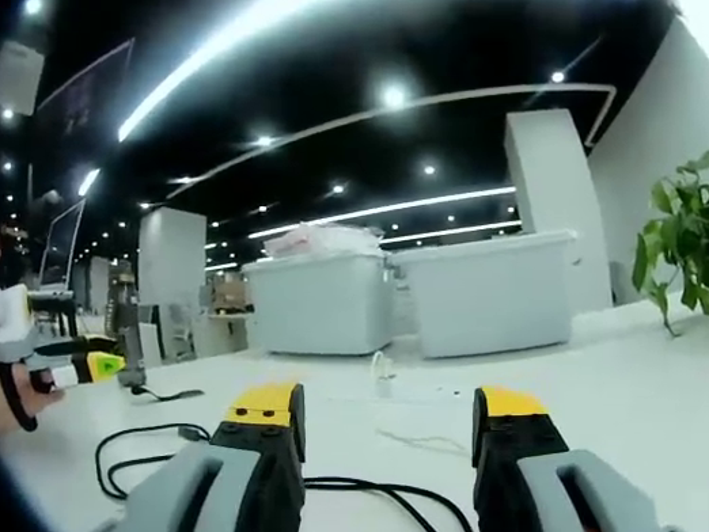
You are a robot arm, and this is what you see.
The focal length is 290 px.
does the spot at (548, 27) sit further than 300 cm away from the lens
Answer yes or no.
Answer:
No
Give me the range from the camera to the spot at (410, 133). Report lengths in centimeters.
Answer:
340.3 cm
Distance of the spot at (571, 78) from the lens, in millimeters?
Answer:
1826 mm
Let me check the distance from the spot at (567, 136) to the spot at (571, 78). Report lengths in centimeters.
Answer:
68.2 cm
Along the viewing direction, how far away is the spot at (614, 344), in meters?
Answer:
0.360 m
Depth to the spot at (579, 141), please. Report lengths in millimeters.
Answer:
2030 mm
